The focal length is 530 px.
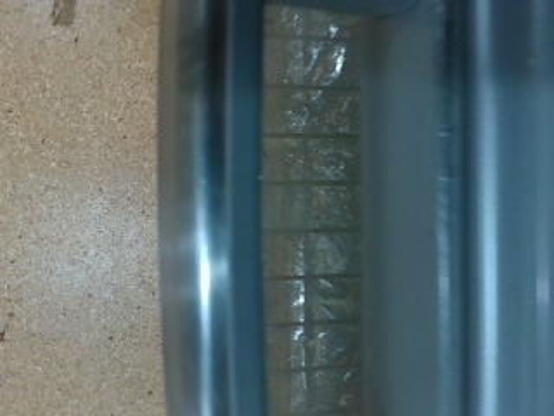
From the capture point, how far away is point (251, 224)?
0.08 m

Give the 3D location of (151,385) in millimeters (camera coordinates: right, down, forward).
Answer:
(-83, 112, 332)

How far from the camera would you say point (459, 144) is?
0.10 m

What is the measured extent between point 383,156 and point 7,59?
269 mm

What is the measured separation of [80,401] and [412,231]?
290 mm

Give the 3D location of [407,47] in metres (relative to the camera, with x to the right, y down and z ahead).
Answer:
(0.023, -0.030, 0.102)

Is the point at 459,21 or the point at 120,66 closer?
the point at 459,21

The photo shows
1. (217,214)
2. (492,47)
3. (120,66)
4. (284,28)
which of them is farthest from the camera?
(120,66)

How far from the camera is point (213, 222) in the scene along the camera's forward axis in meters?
0.07

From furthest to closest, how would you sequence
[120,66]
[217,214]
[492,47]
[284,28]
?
[120,66]
[284,28]
[492,47]
[217,214]

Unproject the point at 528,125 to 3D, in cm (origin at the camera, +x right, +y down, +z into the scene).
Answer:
(4.4, -1.4, 9.5)

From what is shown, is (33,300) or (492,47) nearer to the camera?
(492,47)

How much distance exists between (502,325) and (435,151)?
0.03 metres

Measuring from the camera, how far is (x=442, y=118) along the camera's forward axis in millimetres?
98

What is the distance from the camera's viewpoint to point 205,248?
0.243ft

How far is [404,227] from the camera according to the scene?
0.11m

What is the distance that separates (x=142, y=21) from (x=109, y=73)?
0.04 m

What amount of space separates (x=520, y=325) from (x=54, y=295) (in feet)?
0.93

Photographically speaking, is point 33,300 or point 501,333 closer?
point 501,333

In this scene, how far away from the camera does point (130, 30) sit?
0.31 meters

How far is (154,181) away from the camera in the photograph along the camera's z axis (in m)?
0.32

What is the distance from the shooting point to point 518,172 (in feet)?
0.31

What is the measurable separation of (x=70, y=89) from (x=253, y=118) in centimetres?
26.7
